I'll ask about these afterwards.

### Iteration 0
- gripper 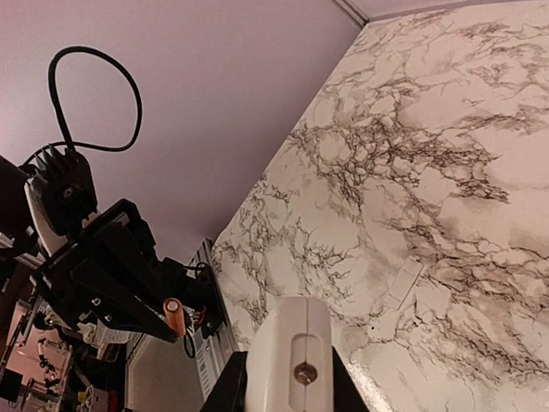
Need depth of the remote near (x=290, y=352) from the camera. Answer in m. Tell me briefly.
Depth: 0.067 m.
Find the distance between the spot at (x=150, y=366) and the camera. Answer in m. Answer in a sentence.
That's 0.753 m.
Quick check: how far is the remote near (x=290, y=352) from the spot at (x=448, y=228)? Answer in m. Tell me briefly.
About 0.291 m, straight-line.

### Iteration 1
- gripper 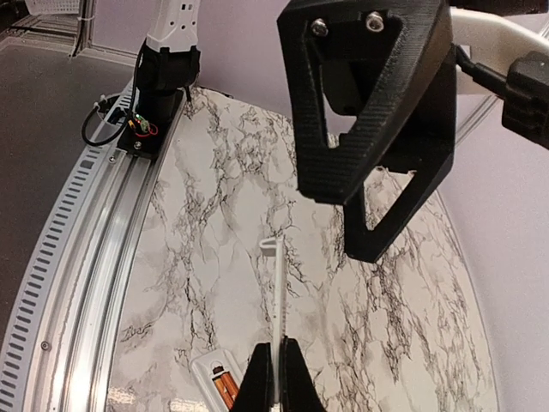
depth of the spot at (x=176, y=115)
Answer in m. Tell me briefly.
Approximately 0.512 m.
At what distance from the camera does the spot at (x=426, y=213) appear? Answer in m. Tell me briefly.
Roughly 0.660 m from the viewpoint.
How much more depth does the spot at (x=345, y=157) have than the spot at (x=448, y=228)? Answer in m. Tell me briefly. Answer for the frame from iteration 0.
Around 0.213 m deeper.
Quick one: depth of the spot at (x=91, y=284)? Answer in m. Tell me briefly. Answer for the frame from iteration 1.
0.288 m.
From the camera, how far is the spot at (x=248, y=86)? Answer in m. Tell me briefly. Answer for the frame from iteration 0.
0.735 m or so.
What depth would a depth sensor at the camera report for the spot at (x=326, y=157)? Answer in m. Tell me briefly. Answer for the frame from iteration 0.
Close to 0.554 m.
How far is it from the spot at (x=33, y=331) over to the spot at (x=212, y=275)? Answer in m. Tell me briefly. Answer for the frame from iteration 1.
Approximately 0.230 m.
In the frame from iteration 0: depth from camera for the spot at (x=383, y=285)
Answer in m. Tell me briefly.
About 0.334 m from the camera.
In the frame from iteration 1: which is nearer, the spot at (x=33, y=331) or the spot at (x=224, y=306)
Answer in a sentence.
The spot at (x=33, y=331) is closest.
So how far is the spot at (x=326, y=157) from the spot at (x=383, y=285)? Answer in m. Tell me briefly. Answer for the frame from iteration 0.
Roughly 0.282 m in a straight line.
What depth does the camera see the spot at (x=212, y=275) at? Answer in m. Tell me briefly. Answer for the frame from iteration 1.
Close to 0.360 m.
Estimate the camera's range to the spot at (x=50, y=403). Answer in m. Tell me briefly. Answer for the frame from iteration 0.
About 2.093 m.
